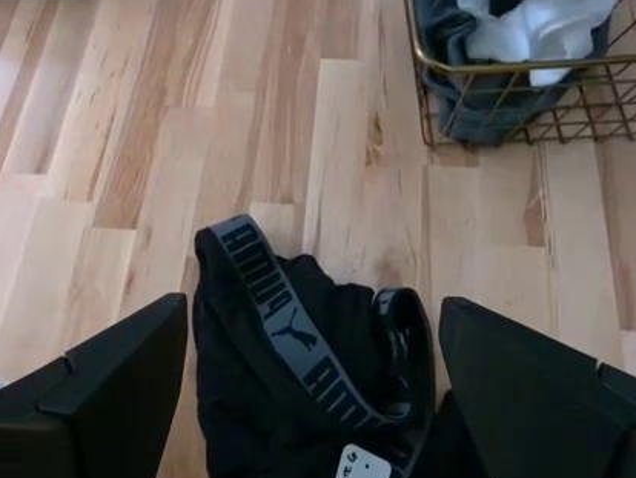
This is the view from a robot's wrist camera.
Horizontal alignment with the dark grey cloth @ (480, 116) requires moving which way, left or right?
Right.
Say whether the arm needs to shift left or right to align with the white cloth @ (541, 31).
Right.
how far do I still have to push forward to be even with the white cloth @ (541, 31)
~27.7 centimetres.
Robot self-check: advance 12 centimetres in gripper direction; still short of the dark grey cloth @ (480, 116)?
Yes.
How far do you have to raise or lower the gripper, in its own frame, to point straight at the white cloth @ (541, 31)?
7.5 centimetres up.
